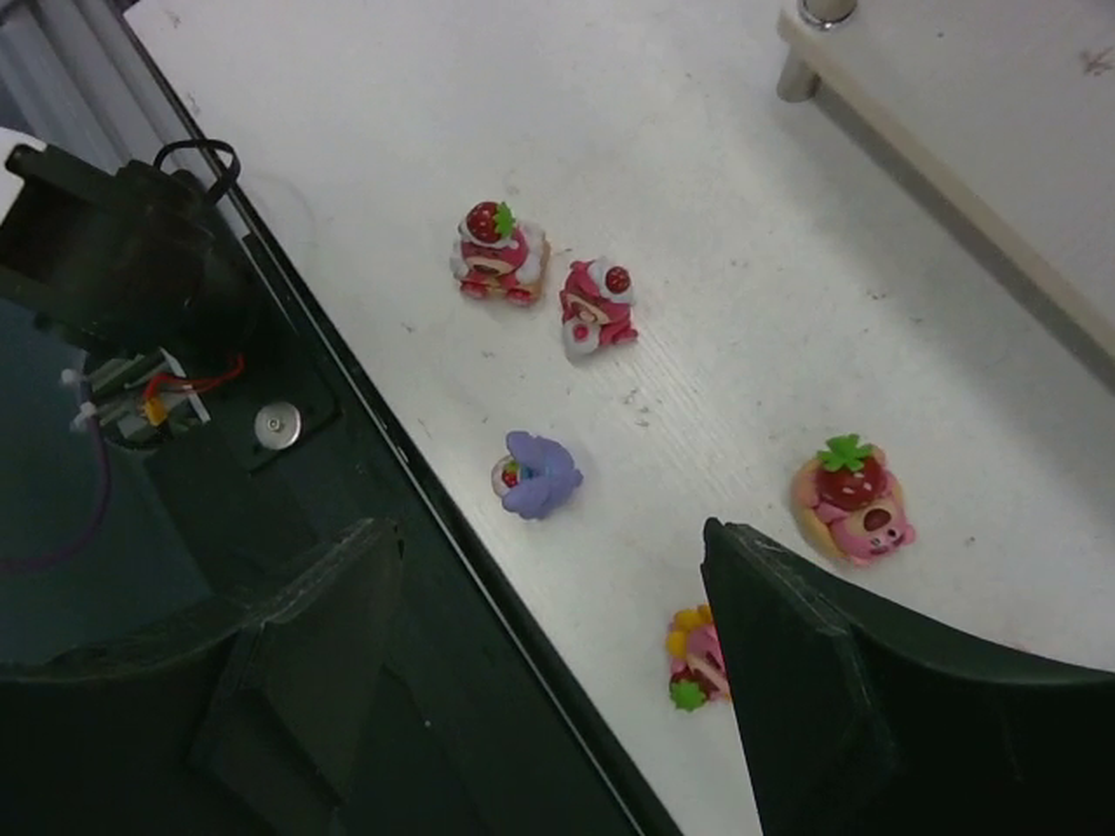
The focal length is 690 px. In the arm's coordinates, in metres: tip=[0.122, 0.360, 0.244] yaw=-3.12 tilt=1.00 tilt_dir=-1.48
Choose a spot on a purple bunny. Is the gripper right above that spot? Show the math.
Purple bunny: at (535, 478)
Going straight down, the gripper lands at: (593, 505)
Gap right in the image ≈ -0.025 m
Gap up in the image ≈ 0.013 m
Image right, in the arm's axes = (cos(yaw), sin(yaw)) = (cos(-3.12), sin(-3.12)) = (-1.000, -0.022)
Image up, in the arm's axes = (-sin(yaw), cos(yaw)) = (0.022, -1.000)
Move = gap right * image right + gap up * image up = -0.025 * (-1.000, -0.022) + 0.013 * (0.022, -1.000) = (0.025, -0.012) m
Target = tip + move = (0.122, 0.360) + (0.025, -0.012) = (0.147, 0.348) m
Length of the move = sqrt(0.025^2 + (-0.012)^2) = 0.028 m
Lined up (within 0.02 m)? 0.028 >= 0.02, so no
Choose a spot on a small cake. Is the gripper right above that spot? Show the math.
Small cake: at (500, 251)
Going straight down, the gripper lands at: (593, 505)
Gap right in the image ≈ -0.046 m
Gap up in the image ≈ 0.133 m
Image right, in the arm's axes = (cos(yaw), sin(yaw)) = (cos(-3.12), sin(-3.12)) = (-1.000, -0.022)
Image up, in the arm's axes = (-sin(yaw), cos(yaw)) = (0.022, -1.000)
Move = gap right * image right + gap up * image up = -0.046 * (-1.000, -0.022) + 0.133 * (0.022, -1.000) = (0.049, -0.132) m
Target = tip + move = (0.122, 0.360) + (0.049, -0.132) = (0.171, 0.228) m
Length of the move = sqrt(0.049^2 + (-0.132)^2) = 0.141 m
Lined up (within 0.02 m)? 0.141 >= 0.02, so no
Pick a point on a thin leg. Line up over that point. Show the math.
Thin leg: at (798, 82)
Going straight down, the gripper lands at: (593, 505)
Gap right in the image ≈ 0.121 m
Gap up in the image ≈ 0.243 m
Image right, in the arm's axes = (cos(yaw), sin(yaw)) = (cos(-3.12), sin(-3.12)) = (-1.000, -0.022)
Image up, in the arm's axes = (-sin(yaw), cos(yaw)) = (0.022, -1.000)
Move = gap right * image right + gap up * image up = 0.121 * (-1.000, -0.022) + 0.243 * (0.022, -1.000) = (-0.116, -0.246) m
Target = tip + move = (0.122, 0.360) + (-0.116, -0.246) = (0.006, 0.114) m
Length of the move = sqrt((-0.116)^2 + (-0.246)^2) = 0.272 m
Lined up before moving (within 0.02 m)? 0.272 >= 0.02, so no
